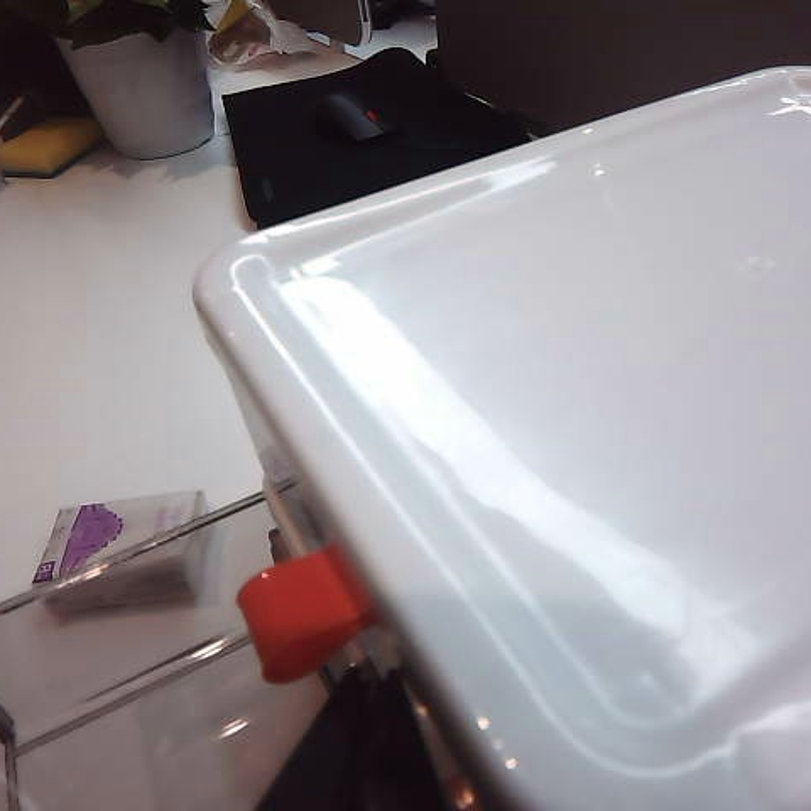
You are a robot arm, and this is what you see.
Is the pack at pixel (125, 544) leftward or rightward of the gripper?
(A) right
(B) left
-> B
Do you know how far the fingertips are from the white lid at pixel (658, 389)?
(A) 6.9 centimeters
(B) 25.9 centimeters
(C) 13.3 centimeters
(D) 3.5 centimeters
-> A
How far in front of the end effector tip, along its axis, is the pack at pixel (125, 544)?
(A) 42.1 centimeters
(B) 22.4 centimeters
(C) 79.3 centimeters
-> B
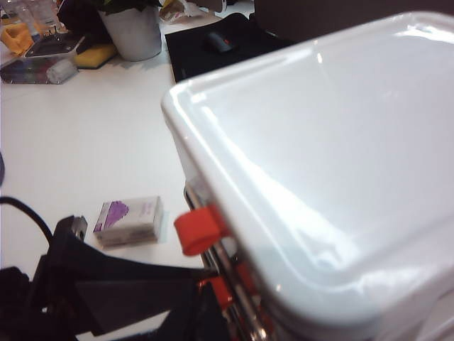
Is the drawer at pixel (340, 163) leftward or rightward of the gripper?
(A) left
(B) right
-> B
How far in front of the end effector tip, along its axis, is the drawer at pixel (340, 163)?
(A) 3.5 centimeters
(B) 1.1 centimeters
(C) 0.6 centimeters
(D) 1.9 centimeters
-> A
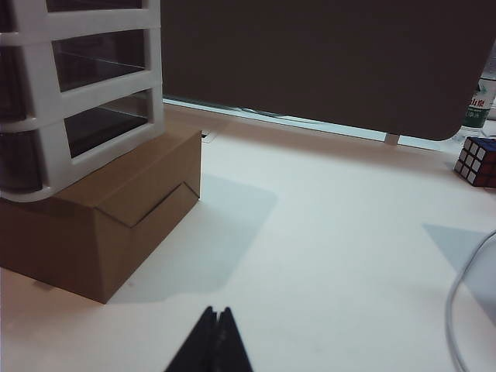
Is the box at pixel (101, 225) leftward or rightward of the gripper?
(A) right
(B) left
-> B
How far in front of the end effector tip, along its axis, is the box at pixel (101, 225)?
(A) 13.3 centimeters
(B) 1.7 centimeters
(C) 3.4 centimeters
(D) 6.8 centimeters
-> A
